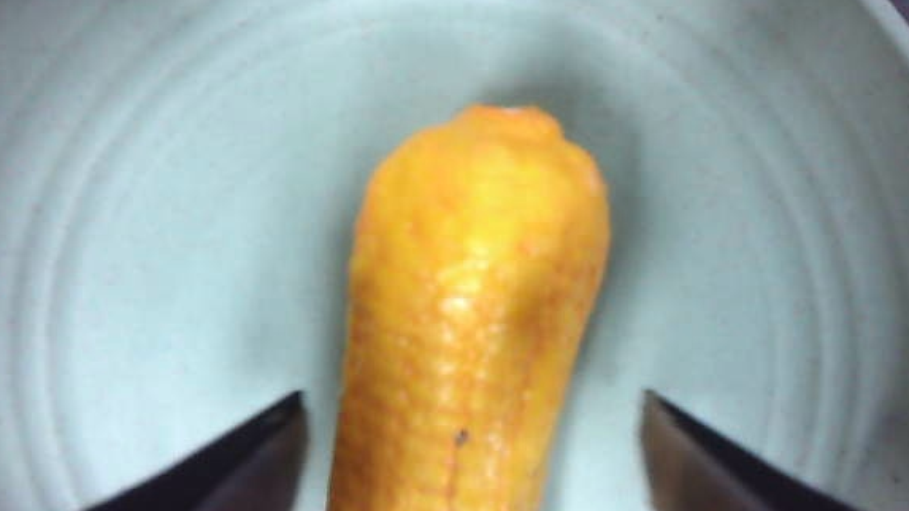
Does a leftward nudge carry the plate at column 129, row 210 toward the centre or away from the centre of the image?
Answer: away from the centre
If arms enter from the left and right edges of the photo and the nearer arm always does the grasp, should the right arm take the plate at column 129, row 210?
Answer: no
